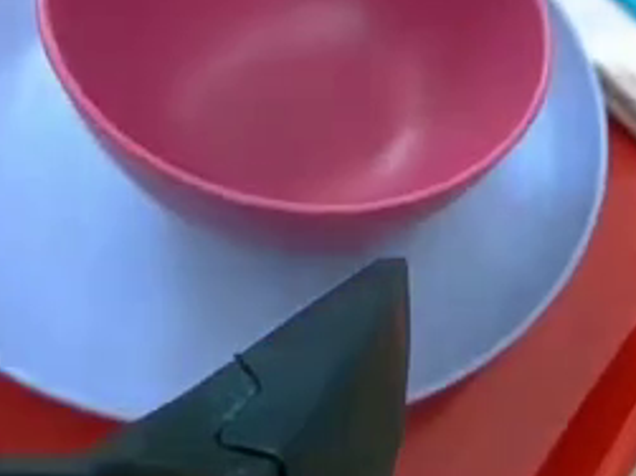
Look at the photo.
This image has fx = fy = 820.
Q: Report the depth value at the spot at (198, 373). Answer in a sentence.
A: Judging by eye, the spot at (198, 373) is 10.5 in from the camera.
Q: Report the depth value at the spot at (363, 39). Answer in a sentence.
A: Judging by eye, the spot at (363, 39) is 12.2 in from the camera.
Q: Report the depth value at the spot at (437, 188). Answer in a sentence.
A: Judging by eye, the spot at (437, 188) is 8.4 in from the camera.
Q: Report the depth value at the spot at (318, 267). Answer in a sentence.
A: Judging by eye, the spot at (318, 267) is 11.4 in from the camera.
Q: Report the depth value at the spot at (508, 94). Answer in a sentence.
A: Judging by eye, the spot at (508, 94) is 10.0 in from the camera.
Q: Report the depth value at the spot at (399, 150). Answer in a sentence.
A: Judging by eye, the spot at (399, 150) is 11.8 in from the camera.
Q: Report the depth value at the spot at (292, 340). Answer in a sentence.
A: The spot at (292, 340) sits 3.3 in from the camera.
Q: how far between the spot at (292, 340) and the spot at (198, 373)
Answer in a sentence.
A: distance from the spot at (292, 340) to the spot at (198, 373) is roughly 7.4 in
